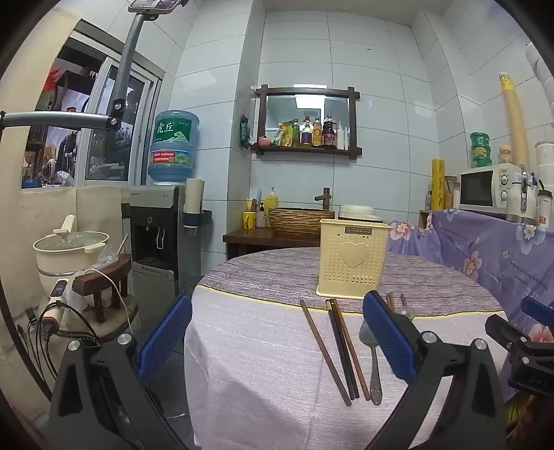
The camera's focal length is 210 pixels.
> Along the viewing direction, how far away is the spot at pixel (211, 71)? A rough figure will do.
It's roughly 104 cm from the lens.
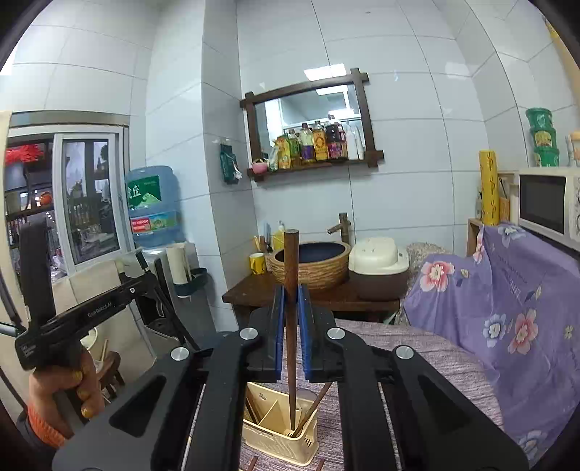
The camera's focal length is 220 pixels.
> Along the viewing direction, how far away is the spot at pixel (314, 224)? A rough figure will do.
It's roughly 127 cm from the lens.
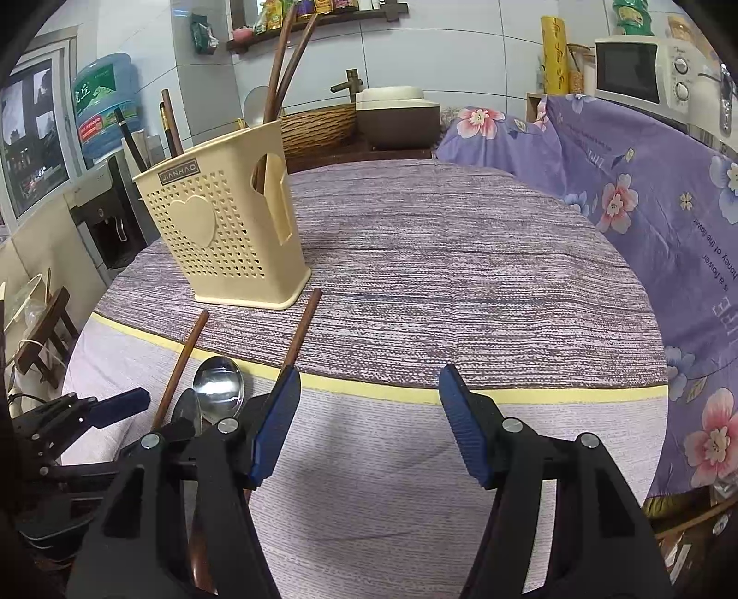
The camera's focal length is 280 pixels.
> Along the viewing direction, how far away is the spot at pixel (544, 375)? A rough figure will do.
It's roughly 16 cm from the lens.
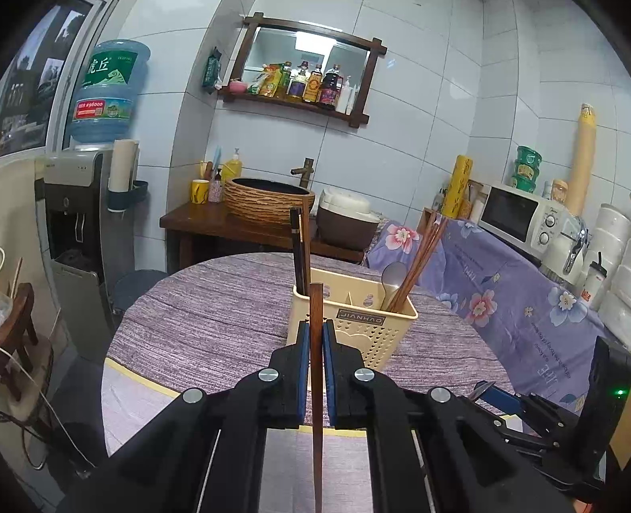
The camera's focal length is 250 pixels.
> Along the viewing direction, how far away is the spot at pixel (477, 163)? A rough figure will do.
It's roughly 115 cm from the lens.
